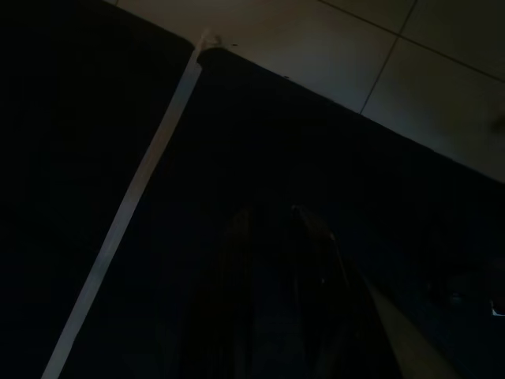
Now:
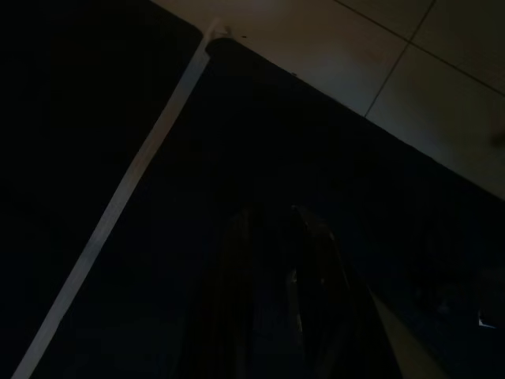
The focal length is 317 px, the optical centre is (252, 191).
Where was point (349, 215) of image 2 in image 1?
[353, 213]
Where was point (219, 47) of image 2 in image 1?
[211, 58]
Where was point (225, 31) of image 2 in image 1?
[215, 41]
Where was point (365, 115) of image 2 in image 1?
[361, 112]
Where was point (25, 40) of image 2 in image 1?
[22, 66]
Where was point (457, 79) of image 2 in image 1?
[450, 68]
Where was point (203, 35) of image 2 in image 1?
[194, 47]
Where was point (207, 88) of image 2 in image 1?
[202, 98]
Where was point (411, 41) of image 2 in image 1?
[400, 34]
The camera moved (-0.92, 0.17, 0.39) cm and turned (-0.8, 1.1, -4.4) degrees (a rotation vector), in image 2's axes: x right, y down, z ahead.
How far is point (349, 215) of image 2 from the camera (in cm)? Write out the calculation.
Match in image 1: (353, 213)
Lens distortion: small
Without the rotation = (353, 213) rotated by (0.8, -1.1, 4.4) degrees = (344, 216)
Parallax in x = 344 − 349 = -5 px, too small to triangulate
Depth by eye ≈ 64.3 cm
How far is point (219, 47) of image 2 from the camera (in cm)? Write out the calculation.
Match in image 1: (211, 58)
Lens distortion: small
Without the rotation = (211, 58) rotated by (0.8, -1.1, 4.4) degrees = (215, 49)
Parallax in x = 215 − 219 = -4 px, too small to triangulate
Depth by eye ≈ 64.8 cm
